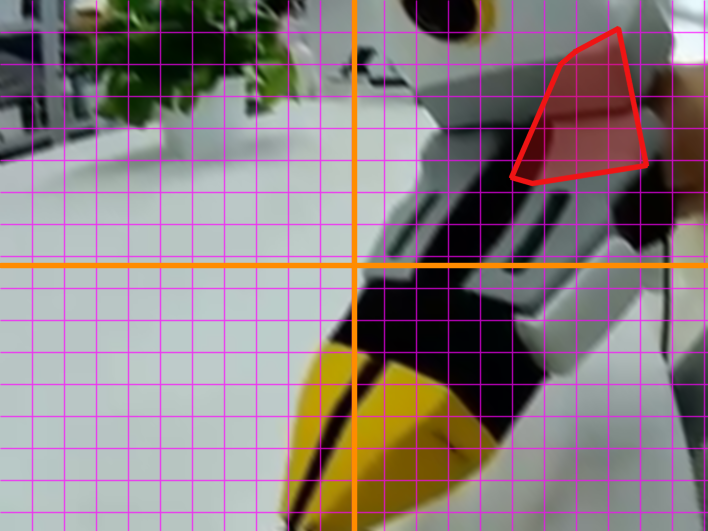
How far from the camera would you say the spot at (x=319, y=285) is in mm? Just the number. 342
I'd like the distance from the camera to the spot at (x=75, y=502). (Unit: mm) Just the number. 158
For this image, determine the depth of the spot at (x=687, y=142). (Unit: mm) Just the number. 138
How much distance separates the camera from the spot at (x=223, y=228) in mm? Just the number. 455
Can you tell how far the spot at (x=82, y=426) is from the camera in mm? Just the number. 199
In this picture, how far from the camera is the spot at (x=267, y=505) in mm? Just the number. 165
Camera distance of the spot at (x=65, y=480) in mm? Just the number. 168
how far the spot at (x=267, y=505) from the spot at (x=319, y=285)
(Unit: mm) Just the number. 190
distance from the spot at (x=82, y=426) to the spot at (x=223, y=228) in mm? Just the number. 276
